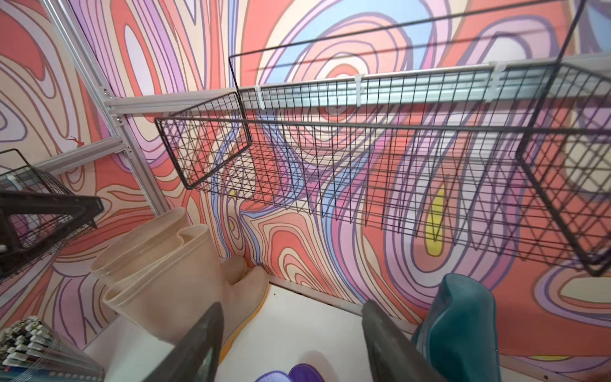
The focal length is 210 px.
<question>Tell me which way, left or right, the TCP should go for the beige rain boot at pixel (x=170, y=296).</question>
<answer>For the beige rain boot at pixel (x=170, y=296), it's left.</answer>
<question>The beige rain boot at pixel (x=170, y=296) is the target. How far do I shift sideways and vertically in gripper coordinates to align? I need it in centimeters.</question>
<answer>To line the gripper up with the beige rain boot at pixel (x=170, y=296) in its own frame, it should move 19.9 cm to the left and 20.3 cm down.</answer>
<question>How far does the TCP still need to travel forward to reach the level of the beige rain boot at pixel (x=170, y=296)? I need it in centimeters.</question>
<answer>Roughly 16.9 cm ahead of the tips.</answer>
